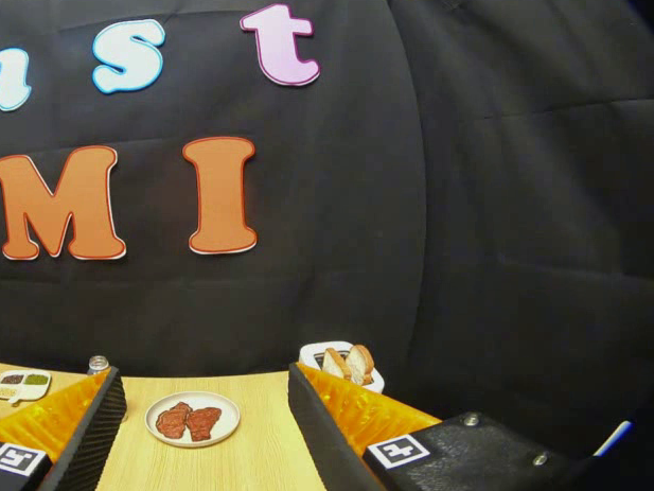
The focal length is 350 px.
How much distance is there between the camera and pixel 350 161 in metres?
0.821

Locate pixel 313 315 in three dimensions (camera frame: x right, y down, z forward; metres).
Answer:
(-0.028, 0.205, 0.873)

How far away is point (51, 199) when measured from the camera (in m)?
0.599

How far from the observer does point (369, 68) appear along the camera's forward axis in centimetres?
79.9

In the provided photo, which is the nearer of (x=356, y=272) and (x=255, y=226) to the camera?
(x=255, y=226)

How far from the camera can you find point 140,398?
645 millimetres

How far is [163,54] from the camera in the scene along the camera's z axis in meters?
0.622

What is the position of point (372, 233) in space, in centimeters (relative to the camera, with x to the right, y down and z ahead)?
(12.0, -3.2, 87.4)

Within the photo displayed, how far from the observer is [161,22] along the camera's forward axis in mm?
597

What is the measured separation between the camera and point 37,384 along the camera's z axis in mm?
563

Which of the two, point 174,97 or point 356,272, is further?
point 356,272

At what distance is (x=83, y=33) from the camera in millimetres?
531

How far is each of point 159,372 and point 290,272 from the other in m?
0.478

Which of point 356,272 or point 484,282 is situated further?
point 356,272

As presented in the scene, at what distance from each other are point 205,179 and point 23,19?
0.799m

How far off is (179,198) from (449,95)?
0.760m

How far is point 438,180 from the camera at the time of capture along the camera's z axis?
87.5cm

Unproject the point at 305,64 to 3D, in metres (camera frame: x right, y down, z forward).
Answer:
(-0.015, -0.504, 0.740)

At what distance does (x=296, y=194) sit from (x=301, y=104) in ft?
0.818

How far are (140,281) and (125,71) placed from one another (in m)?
0.598

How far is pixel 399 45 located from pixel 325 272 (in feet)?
2.469
